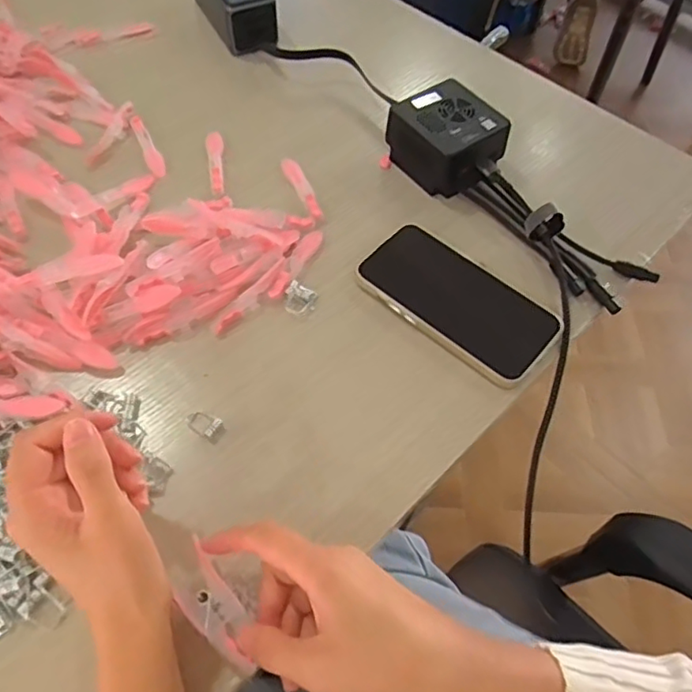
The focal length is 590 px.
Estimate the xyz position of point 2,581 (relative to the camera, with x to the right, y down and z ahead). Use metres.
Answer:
(-0.188, 0.128, 0.324)

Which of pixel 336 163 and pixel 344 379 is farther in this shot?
pixel 336 163

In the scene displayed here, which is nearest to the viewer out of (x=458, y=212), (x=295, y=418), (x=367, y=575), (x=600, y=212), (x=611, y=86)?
(x=367, y=575)

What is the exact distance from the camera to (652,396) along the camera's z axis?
1246mm

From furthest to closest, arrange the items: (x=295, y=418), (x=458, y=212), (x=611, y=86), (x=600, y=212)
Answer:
(x=611, y=86) > (x=600, y=212) > (x=458, y=212) > (x=295, y=418)

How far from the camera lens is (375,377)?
40.9 cm

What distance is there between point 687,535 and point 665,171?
1.029 feet

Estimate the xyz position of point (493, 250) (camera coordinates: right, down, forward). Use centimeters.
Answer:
(11.7, -7.6, 46.9)

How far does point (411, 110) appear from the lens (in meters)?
0.49

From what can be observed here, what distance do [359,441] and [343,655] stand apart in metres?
0.14

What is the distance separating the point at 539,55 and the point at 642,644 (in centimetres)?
177.6

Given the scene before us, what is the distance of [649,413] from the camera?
122.3cm

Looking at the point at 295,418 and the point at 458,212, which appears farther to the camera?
the point at 458,212

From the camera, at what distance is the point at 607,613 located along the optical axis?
1.01 meters

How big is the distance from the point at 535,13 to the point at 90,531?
2.09 meters

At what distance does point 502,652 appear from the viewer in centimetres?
28.4

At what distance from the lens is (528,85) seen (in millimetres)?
587

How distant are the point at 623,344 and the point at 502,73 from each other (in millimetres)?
873

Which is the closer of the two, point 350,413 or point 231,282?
point 350,413

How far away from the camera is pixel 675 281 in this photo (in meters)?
1.40

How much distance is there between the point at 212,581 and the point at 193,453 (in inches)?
3.42

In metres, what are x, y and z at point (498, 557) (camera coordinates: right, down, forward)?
(0.165, 0.229, 0.642)

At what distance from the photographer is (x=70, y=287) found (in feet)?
1.38
